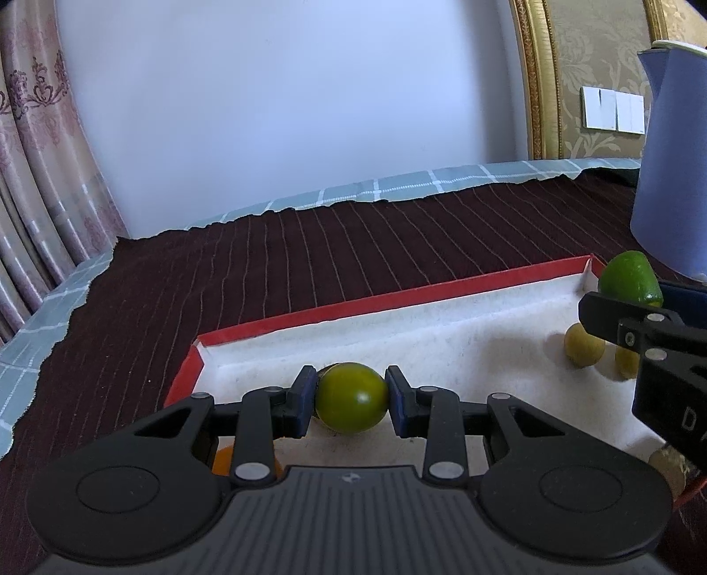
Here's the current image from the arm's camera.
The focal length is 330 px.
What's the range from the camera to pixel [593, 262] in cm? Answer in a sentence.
Relative to the camera, pixel [593, 262] sits at a depth of 20 centimetres.
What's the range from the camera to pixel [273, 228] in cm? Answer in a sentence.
Relative to the camera, pixel [273, 228] sits at a depth of 43 centimetres.
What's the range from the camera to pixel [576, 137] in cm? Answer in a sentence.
Relative to the camera, pixel [576, 137] sits at a depth of 50 centimetres.
